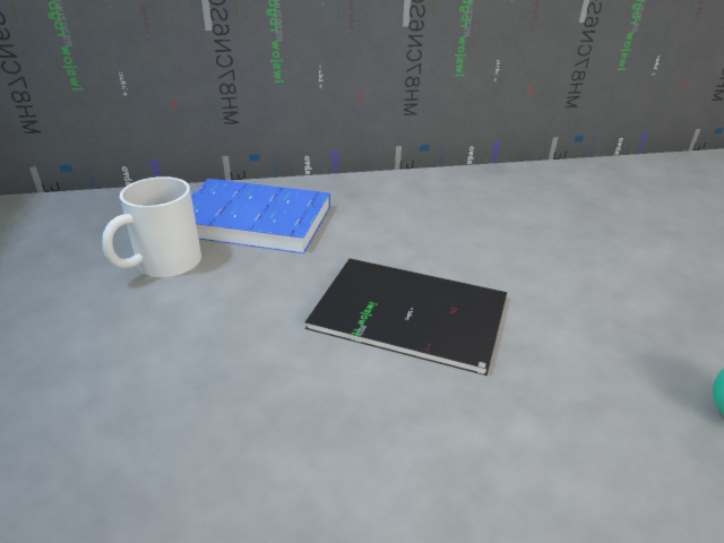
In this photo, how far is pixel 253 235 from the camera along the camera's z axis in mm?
667

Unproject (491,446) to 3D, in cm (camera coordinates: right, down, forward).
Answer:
(10.2, 13.8, 44.0)

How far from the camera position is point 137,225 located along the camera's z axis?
0.585 meters

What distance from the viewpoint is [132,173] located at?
838 mm

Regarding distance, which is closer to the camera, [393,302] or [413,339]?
[413,339]

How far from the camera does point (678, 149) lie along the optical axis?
100.0 cm

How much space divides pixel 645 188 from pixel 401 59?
40.9cm

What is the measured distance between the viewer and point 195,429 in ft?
1.472

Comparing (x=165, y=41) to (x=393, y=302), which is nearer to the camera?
(x=393, y=302)

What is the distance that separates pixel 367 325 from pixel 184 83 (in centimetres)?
46.7

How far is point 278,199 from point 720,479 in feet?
1.799

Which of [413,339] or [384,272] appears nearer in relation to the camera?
[413,339]

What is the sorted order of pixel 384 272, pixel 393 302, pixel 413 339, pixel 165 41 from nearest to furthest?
pixel 413 339
pixel 393 302
pixel 384 272
pixel 165 41

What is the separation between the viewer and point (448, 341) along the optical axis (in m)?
0.528

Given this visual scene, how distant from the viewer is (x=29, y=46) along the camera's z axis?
0.718 meters

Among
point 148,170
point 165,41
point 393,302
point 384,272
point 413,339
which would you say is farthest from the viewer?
point 148,170

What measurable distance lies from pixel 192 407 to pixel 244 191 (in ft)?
1.166

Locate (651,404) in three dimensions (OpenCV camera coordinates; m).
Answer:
(0.248, 0.114, 0.479)

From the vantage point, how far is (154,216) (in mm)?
577

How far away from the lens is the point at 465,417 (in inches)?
18.24

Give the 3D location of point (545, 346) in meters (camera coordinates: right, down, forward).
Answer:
(0.177, 0.072, 0.537)

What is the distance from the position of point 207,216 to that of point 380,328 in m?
0.284

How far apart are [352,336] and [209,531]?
0.216 meters
